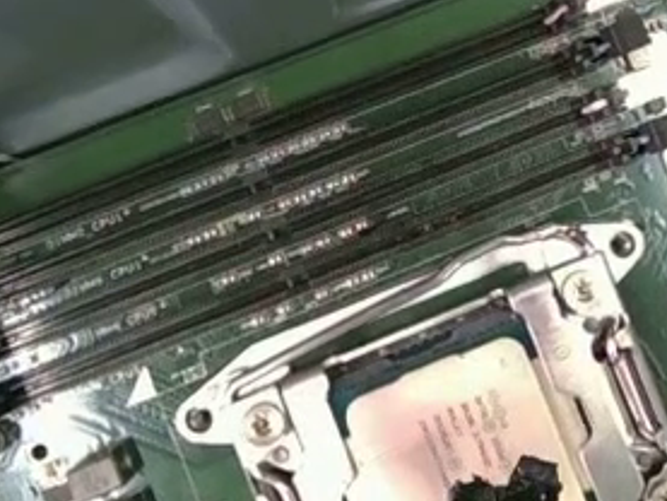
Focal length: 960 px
- Can you tell how far the spot at pixel (99, 138) is from the camera? Roughly is fine. Don't use digits.
- two hundred four millimetres
- Tell me how far into the scene the spot at pixel (502, 109) sits, measured from the camera. Roughly is fine. Don't use digits.
- one hundred ninety-seven millimetres
- If I'm looking through this camera, how far away is the spot at pixel (213, 352)? Roughly is fine. Don't use digits.
- two hundred four millimetres
- What's the camera's distance to the spot at pixel (598, 234)? Roughly is fine. Don't use digits.
- one hundred ninety-nine millimetres
